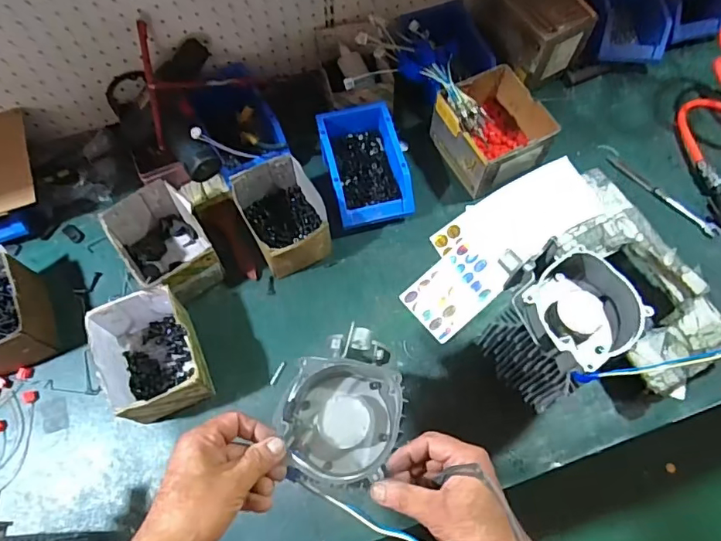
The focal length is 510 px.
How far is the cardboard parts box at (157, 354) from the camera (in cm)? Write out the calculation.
Edges: (125, 296), (169, 416)
Real size ≈ 17.0 cm
Size in the image = √((169 − 125)² + (416 − 296)²) = 128 px
Depth = focal length × real size ÷ size in the image = 510 × 17.0 ÷ 128 = 67.7 cm
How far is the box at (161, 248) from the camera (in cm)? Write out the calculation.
Edges: (131, 193), (192, 298)
Real size ≈ 17.6 cm
Size in the image = √((192 − 131)² + (298 − 193)²) = 121 px
Depth = focal length × real size ÷ size in the image = 510 × 17.6 ÷ 121 = 74.2 cm
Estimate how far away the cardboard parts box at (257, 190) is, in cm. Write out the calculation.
Edges: (258, 164), (309, 266)
Real size ≈ 17.0 cm
Size in the image = √((309 − 258)² + (266 − 164)²) = 114 px
Depth = focal length × real size ÷ size in the image = 510 × 17.0 ÷ 114 = 76.1 cm
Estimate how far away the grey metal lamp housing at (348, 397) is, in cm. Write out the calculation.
Edges: (350, 325), (350, 487)
Real size ≈ 16.3 cm
Size in the image = 487 − 325 = 162 px
Depth = focal length × real size ÷ size in the image = 510 × 16.3 ÷ 162 = 51.3 cm
